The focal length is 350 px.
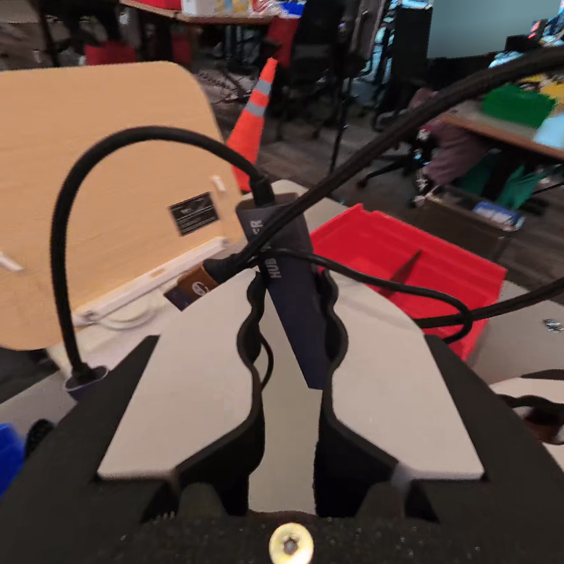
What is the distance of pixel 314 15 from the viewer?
260.5cm

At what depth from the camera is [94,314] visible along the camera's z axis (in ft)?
1.207

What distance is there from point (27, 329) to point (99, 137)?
0.688 feet

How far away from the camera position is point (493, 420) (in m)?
0.068

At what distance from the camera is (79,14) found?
3.741 meters

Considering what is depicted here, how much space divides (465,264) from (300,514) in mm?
463

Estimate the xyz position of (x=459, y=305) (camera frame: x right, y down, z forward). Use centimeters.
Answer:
(7.4, 1.0, 14.4)

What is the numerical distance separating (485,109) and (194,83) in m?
1.710

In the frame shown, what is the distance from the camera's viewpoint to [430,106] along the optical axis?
0.085m

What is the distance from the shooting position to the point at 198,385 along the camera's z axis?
0.258 feet

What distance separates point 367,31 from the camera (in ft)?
5.620

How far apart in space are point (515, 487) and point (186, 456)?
57 mm

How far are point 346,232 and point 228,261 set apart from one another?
56.1 cm

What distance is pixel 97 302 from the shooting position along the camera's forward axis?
0.374m

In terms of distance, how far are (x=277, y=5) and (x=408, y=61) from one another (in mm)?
1336

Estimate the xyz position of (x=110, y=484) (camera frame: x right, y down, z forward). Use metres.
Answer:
(-0.029, 0.035, 0.060)

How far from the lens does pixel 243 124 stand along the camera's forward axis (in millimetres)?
2136

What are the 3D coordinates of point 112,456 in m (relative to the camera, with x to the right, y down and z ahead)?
(-0.031, 0.032, 0.064)
